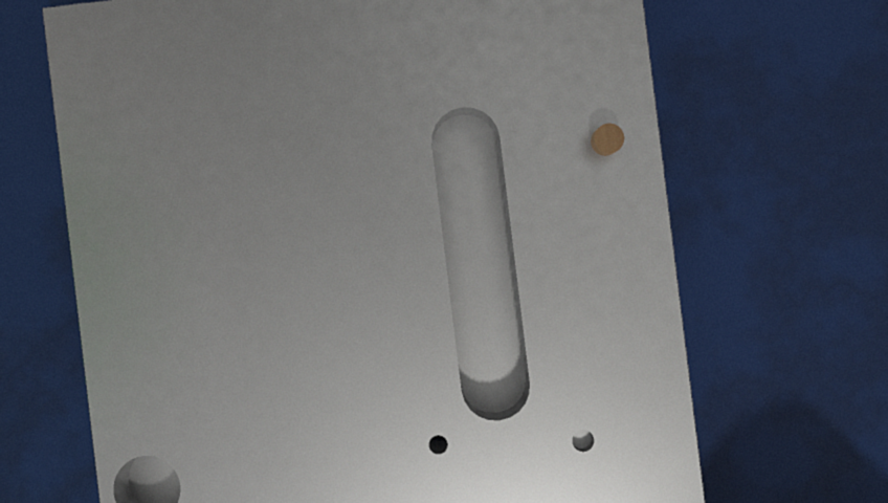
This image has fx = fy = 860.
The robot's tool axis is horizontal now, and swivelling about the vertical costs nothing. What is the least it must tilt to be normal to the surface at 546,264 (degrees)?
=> 90°.
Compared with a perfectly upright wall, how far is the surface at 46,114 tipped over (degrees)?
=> 90°.
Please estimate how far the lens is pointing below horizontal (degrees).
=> 89°.
